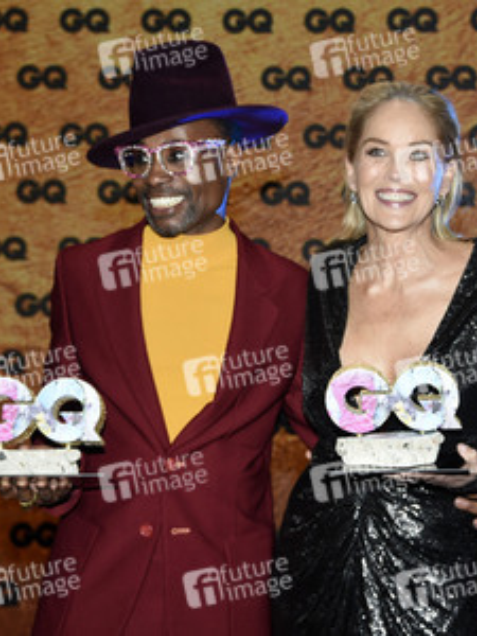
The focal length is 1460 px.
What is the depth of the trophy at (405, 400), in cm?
197.0
